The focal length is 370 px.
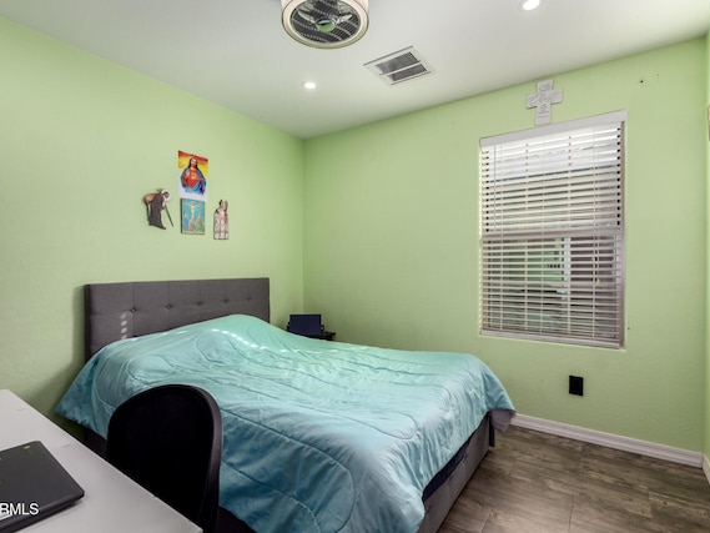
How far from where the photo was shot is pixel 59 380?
226cm

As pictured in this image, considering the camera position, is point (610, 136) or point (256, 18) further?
point (610, 136)

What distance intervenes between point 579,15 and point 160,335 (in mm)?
3153

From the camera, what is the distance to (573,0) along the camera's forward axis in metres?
1.94

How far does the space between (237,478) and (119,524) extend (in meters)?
0.76

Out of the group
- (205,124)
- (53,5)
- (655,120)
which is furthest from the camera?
(205,124)

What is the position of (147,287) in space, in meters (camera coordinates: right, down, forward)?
(-1.46, 0.15, 2.61)

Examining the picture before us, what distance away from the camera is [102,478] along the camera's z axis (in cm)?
93

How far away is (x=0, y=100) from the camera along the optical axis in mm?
2027

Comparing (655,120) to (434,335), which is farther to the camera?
(434,335)

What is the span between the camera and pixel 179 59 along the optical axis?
8.03ft

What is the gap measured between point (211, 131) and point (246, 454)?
258cm

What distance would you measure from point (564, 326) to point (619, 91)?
1.66 metres

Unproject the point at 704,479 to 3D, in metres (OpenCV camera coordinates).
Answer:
(2.02, 1.24, 2.20)

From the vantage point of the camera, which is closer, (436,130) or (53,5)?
(53,5)

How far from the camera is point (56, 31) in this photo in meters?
2.16

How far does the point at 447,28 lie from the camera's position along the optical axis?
2159mm

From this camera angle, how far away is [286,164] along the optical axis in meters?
3.84

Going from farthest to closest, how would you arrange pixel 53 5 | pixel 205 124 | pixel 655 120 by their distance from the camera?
pixel 205 124 → pixel 655 120 → pixel 53 5

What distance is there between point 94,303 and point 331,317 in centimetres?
209

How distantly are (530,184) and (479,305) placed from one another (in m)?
1.03

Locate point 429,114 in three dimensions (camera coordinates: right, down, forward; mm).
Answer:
(650, -1327, 3272)

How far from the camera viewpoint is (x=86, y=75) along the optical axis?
235cm
